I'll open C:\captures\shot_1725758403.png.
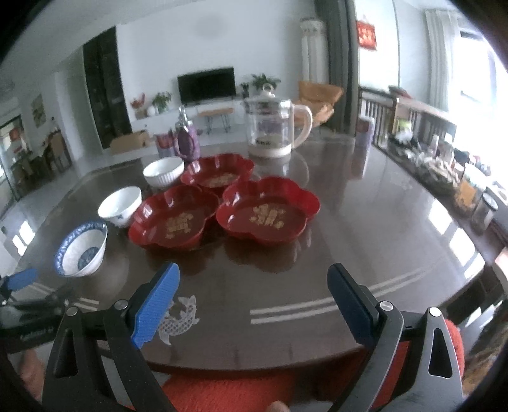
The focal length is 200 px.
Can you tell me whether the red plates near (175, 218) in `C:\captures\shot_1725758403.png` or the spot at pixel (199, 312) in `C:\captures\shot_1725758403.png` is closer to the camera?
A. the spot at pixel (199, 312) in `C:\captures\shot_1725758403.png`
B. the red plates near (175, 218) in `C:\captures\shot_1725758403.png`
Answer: A
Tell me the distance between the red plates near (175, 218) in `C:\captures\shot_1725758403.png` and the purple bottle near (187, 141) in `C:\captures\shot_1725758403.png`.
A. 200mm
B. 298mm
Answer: B
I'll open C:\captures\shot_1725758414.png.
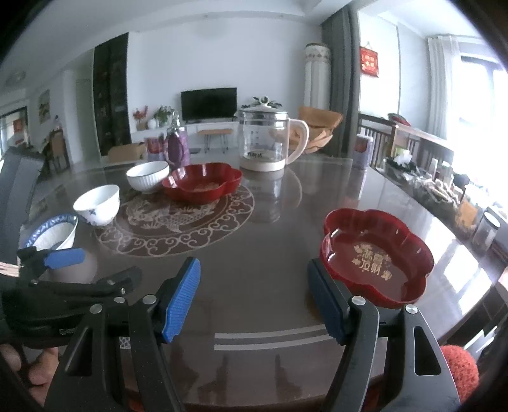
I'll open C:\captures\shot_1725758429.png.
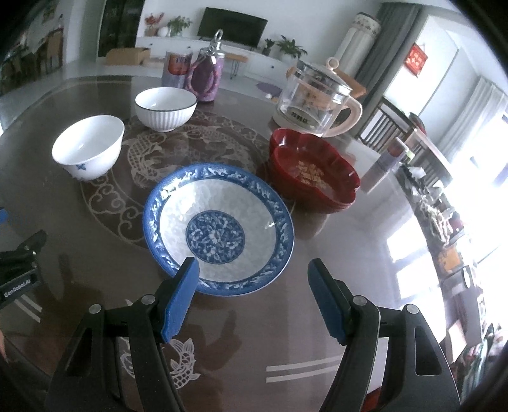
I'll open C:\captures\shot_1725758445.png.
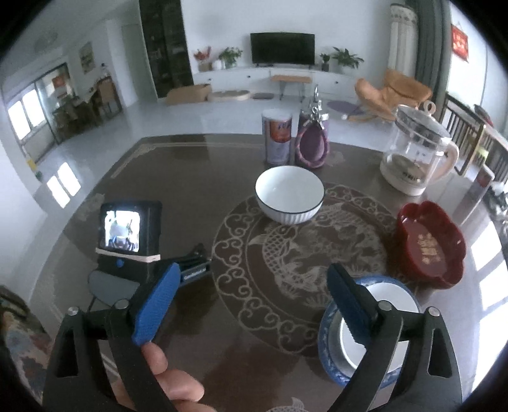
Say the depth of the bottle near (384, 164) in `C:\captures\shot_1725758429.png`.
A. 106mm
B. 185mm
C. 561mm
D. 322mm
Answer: C
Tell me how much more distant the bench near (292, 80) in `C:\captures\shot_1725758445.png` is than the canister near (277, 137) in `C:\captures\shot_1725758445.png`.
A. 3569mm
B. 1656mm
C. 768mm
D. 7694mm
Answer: B
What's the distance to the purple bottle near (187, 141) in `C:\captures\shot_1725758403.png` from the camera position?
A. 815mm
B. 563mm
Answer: B
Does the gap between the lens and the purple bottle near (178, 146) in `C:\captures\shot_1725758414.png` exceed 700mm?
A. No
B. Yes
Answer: A
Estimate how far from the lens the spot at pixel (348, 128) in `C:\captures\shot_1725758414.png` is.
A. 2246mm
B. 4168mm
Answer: A
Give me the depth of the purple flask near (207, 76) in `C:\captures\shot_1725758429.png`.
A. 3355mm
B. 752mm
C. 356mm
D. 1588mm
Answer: C
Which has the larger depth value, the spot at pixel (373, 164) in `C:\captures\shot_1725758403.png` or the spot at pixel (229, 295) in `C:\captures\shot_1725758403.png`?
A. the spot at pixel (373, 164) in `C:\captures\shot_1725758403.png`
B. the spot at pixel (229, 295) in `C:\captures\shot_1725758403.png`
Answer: A
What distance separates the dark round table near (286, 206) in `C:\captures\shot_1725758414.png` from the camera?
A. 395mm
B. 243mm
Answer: A
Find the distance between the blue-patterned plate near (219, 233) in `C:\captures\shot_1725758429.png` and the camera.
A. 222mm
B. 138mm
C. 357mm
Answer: A
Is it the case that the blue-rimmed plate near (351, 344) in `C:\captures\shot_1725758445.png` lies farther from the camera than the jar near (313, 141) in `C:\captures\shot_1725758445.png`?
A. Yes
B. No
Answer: B
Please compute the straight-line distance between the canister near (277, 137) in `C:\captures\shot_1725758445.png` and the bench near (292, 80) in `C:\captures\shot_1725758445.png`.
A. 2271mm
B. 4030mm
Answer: A
